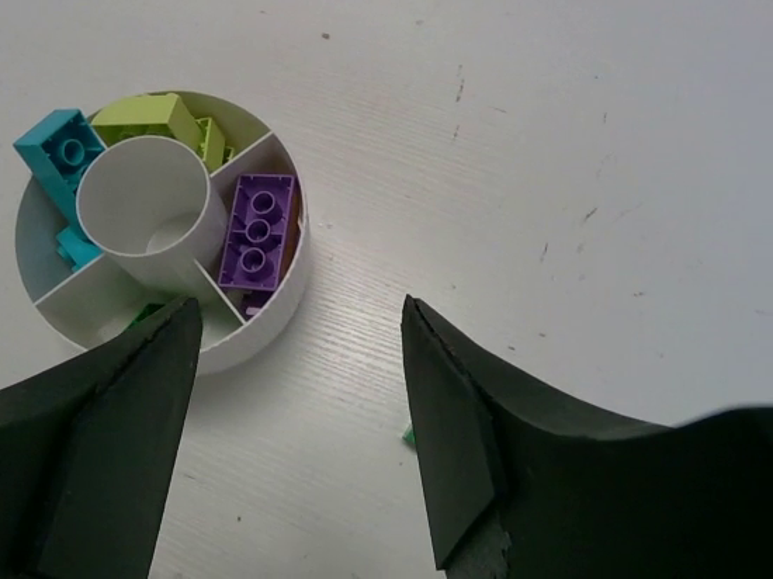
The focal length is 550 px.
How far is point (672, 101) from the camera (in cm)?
39.9
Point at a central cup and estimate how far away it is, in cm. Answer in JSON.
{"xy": [149, 210], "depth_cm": 31.6}
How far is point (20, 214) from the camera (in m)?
0.279
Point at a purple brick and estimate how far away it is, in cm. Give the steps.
Location: (262, 203)
Opposite edges: (247, 289), (269, 174)
Span in the image = sqrt((269 - 247)^2 + (289 - 174)^2) = 117 px
Physical span ≈ 6.2 cm
Depth = focal length * physical span / span in the image = 550 * 6.2 / 117 = 29.1 cm
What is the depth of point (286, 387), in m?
0.338
